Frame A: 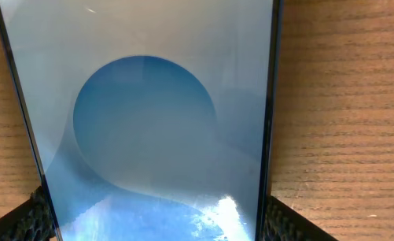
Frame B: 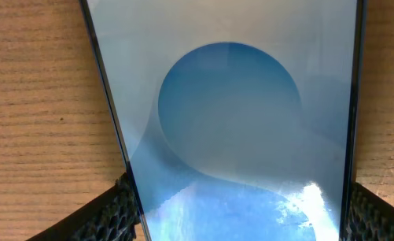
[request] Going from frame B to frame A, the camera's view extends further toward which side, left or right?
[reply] right
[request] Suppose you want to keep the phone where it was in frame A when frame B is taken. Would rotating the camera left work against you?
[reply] yes
